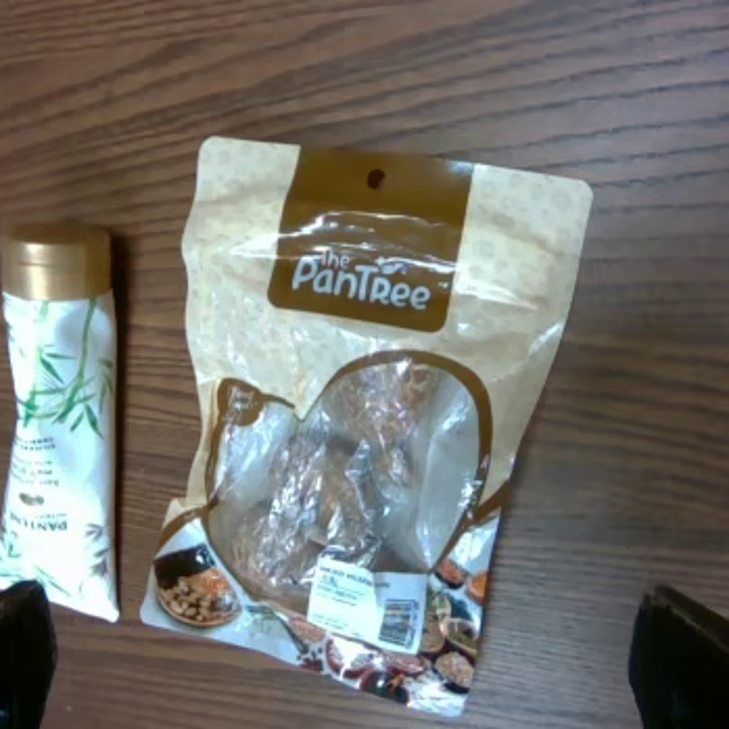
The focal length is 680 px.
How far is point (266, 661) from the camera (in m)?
0.347
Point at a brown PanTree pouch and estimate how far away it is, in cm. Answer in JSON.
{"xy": [383, 262], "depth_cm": 25.9}
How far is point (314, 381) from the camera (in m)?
0.276
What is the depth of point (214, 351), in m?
0.294
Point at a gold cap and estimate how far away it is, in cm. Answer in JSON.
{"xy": [55, 251], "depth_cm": 29.2}
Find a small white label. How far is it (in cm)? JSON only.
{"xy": [366, 604], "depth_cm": 28.4}
